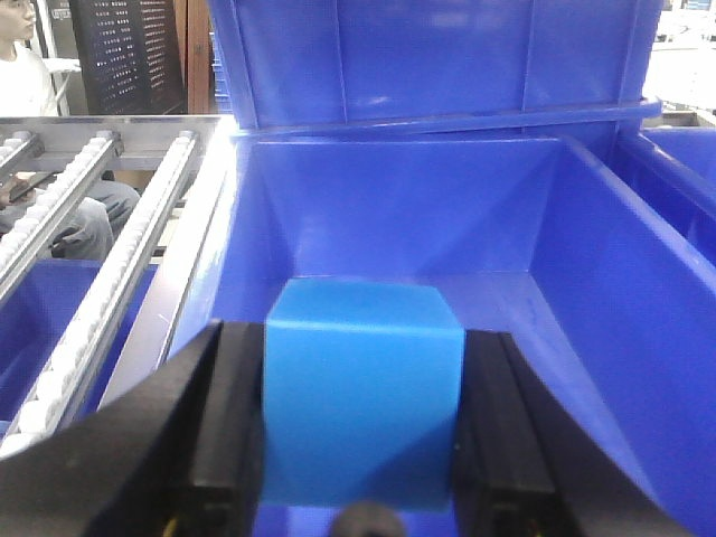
[request] is the spot at column 672, row 175 nearer to camera compared to the spot at column 518, row 509
[reply] no
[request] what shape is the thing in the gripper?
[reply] boxy, with rounded or bevelled corners
[request] What's the distance from my viewpoint to the spot at column 625, row 95 in m?
[reply] Somewhere near 0.581 m.
[request] Would the big blue bin at column 392, row 225 be farther from the viewpoint than the bright blue block at column 364, row 391?
[reply] yes
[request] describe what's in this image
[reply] A dark two-fingered gripper holds a bright blue block over an empty dark blue bin, with a roller rail on the left and someone partly visible in the background.
